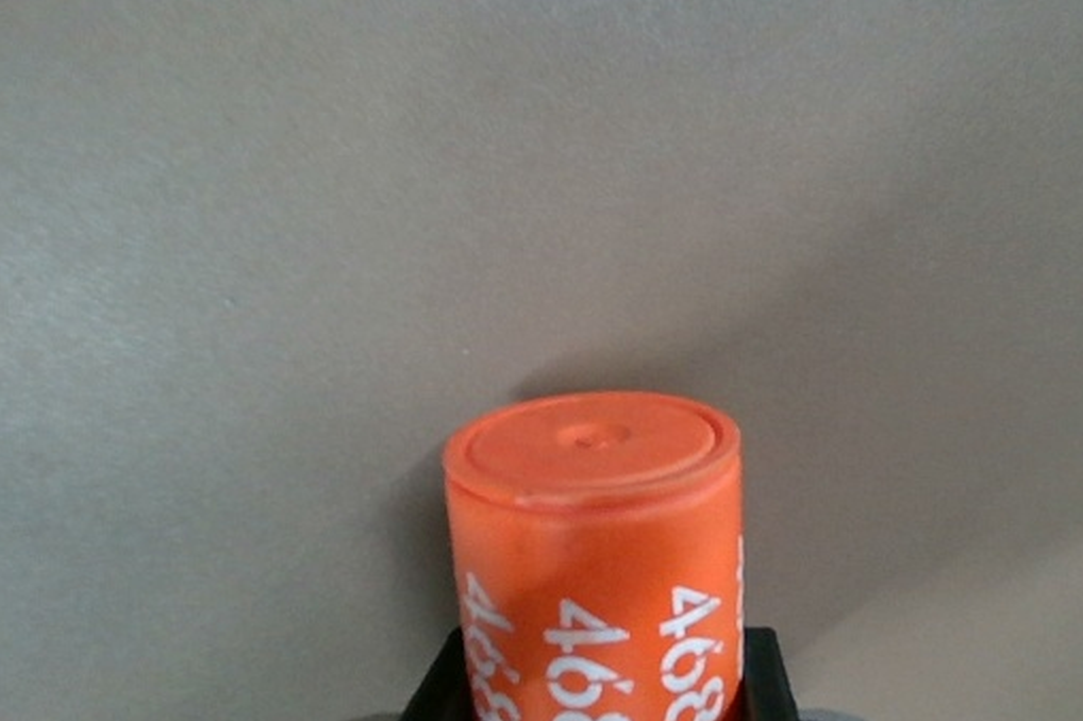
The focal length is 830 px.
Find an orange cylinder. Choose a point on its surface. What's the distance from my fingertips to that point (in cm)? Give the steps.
Where the fingertips would meet: pixel (614, 671), depth: about 16.4 cm
Orange cylinder: pixel (590, 500), depth: about 11.1 cm
Ahead = object depth - fingertip depth = 11.1 - 16.4 = -5.3 cm
Right of the fingertips: about 0.0 cm
Down from the fingertips: about -4.3 cm
Straight-line distance = sqrt(ahead^2 + right^2 + down^2) = sqrt((-5.3)^2 + 0.0^2 + (-4.3)^2) = 6.8 cm
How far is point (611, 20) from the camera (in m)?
0.136
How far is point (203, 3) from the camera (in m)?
0.124
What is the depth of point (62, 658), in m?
0.142
